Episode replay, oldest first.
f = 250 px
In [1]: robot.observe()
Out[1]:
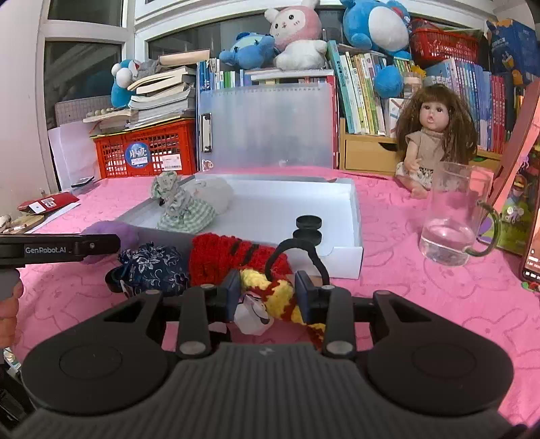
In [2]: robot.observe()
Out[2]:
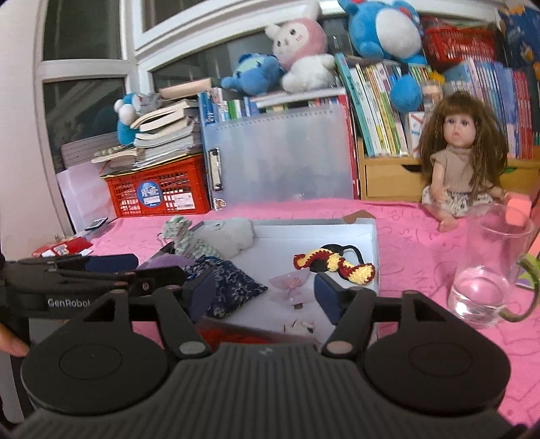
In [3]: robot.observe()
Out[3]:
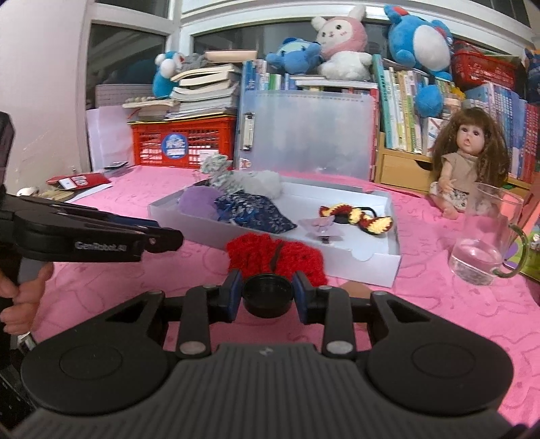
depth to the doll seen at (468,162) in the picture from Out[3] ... 38.6 cm
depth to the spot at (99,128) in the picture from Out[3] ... 61.3 cm
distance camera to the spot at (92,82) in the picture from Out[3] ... 55.7 cm
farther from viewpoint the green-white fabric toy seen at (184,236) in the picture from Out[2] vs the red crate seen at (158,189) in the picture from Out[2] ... the red crate
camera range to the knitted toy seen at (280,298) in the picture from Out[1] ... 12.3 cm
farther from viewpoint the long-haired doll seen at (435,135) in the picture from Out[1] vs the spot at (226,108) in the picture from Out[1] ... the spot at (226,108) in the picture from Out[1]
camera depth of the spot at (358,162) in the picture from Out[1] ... 55.6 cm
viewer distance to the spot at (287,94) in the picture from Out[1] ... 54.1 cm
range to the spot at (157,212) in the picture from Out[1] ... 37.1 cm
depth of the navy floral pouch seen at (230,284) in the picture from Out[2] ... 26.1 cm
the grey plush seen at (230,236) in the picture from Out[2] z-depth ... 38.0 cm
